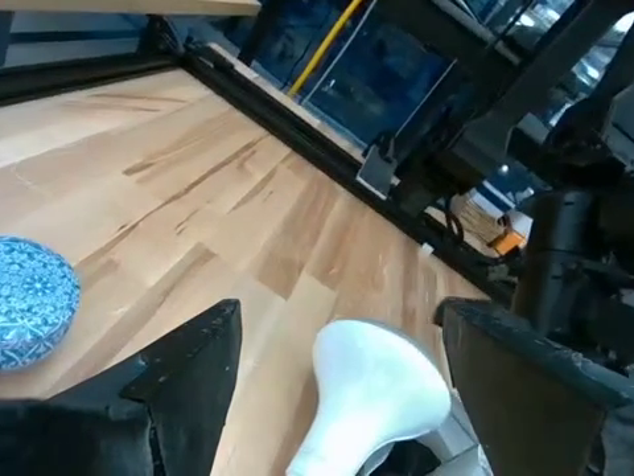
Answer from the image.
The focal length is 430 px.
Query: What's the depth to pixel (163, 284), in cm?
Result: Approximately 26.6 cm.
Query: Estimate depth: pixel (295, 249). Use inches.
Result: Around 14.9 in.
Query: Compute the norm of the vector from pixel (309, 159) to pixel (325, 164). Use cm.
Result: roughly 2.0 cm
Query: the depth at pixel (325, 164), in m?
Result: Its depth is about 0.523 m.
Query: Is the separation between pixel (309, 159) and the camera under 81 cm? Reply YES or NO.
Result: YES
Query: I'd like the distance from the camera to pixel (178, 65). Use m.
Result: 0.517 m.
